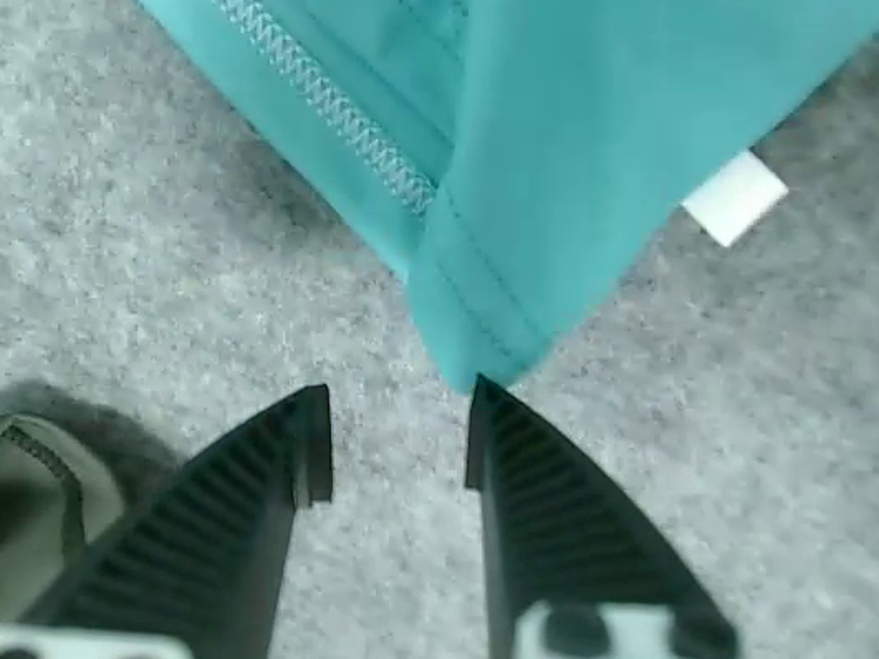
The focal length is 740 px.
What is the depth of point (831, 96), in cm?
13.2
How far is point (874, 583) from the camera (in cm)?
15.4
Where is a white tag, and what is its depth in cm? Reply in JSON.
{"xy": [735, 197], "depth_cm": 13.9}
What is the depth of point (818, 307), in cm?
14.2
